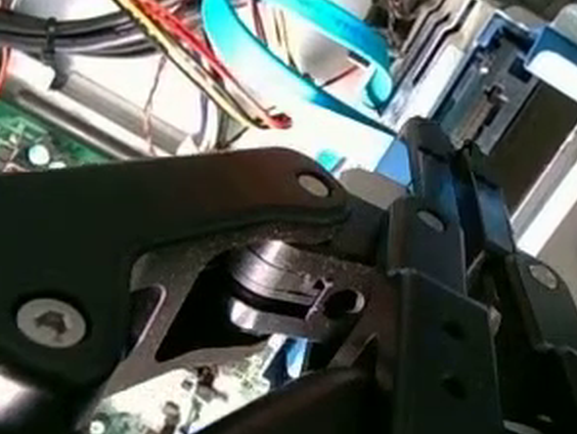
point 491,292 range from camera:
12.4 centimetres
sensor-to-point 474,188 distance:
14.1 centimetres
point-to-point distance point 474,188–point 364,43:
8.2 centimetres
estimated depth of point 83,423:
7.4 centimetres
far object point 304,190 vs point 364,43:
Point 364,43
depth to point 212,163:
10.7 centimetres
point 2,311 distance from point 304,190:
5.1 centimetres
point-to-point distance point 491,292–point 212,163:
5.1 centimetres
